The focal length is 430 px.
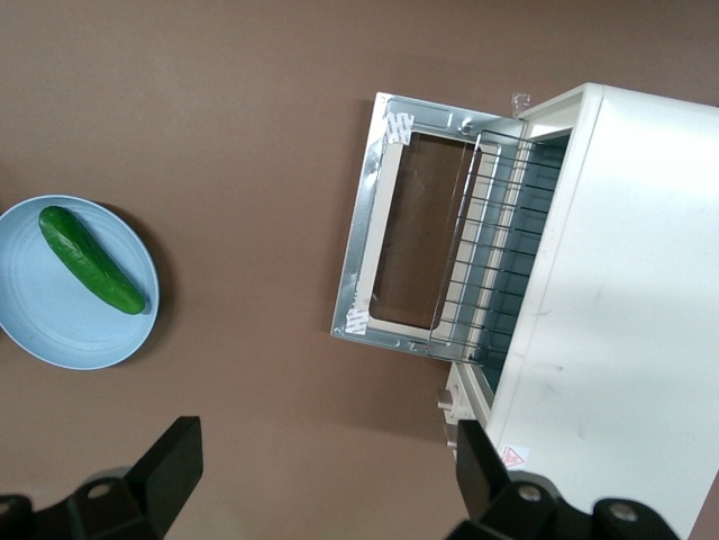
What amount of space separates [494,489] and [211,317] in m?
0.52

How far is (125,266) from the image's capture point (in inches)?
21.59

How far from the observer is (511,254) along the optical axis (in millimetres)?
485

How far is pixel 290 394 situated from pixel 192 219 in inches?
10.36

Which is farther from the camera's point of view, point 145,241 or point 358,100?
point 145,241

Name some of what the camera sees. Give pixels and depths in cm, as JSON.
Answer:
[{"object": "oven door", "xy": [375, 242], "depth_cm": 50.8}, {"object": "toaster oven", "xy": [607, 305], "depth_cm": 33.5}, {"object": "plate", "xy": [56, 314], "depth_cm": 56.5}, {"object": "brown bench", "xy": [225, 90], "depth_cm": 50.4}, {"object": "cucumber", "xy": [92, 259], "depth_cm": 51.6}]

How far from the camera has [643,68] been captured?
0.49m

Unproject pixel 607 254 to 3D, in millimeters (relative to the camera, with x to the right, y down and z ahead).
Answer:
(184, -12, 327)

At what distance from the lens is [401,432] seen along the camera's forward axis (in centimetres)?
59.9

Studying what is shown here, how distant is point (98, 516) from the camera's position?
0.277 feet

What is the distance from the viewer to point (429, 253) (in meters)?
0.54

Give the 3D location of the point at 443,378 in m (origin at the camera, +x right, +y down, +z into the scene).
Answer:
(0.105, 0.145, 0.580)

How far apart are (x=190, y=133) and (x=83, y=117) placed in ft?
0.43

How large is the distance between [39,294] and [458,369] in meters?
0.55

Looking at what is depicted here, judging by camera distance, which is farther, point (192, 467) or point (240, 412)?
point (240, 412)

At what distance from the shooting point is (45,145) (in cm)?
52.3

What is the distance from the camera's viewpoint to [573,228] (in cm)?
32.4

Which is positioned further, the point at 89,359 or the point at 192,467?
the point at 89,359
